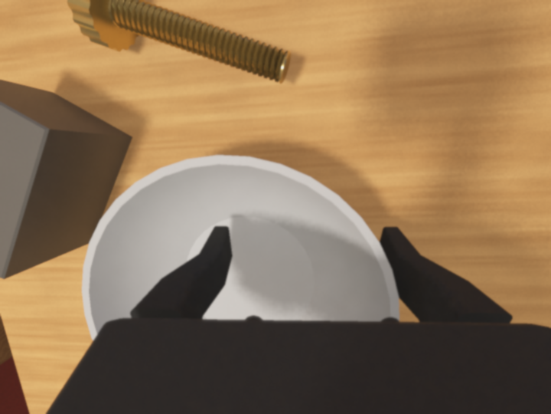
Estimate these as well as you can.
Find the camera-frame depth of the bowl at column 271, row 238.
124 mm.
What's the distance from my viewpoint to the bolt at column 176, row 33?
96 mm.
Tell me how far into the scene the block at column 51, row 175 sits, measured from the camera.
94 mm.
